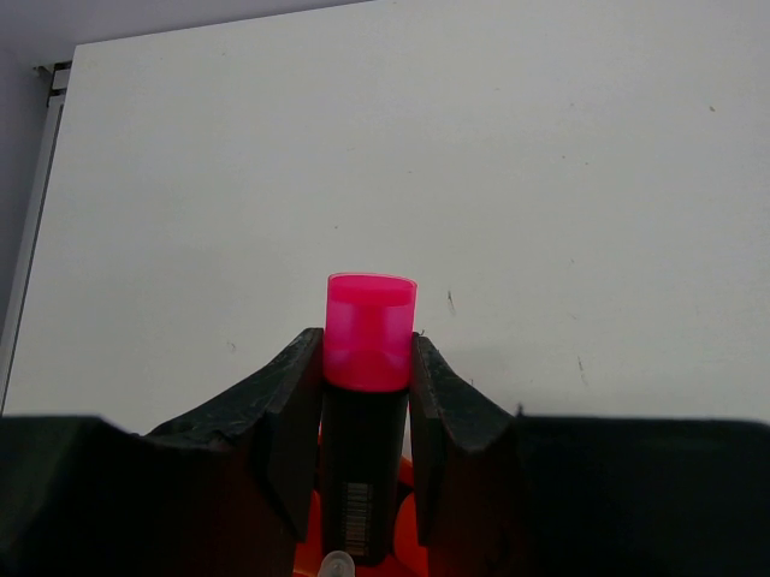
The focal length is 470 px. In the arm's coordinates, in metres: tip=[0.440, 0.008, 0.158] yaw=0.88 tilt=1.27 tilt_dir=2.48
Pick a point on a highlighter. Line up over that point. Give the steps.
Highlighter: pixel (369, 307)
Going straight down, the gripper lands at: (365, 345)
Error right in the picture ≈ 0.005 m
Error up in the picture ≈ 0.004 m
Picture right, in the arm's axes = (cos(yaw), sin(yaw)) = (cos(0.88), sin(0.88)) = (0.637, 0.771)
Picture up, in the arm's axes = (-sin(yaw), cos(yaw)) = (-0.771, 0.637)
Move = error right × picture right + error up × picture up = 0.005 × (0.637, 0.771) + 0.004 × (-0.771, 0.637) = (0.000, 0.006) m
Target = tip + move = (0.440, 0.008) + (0.000, 0.006) = (0.440, 0.014) m
Distance to move = √(0.000² + 0.006²) = 0.006 m
Lined up before moving (within 0.02 m)? 0.006 < 0.02, so yes
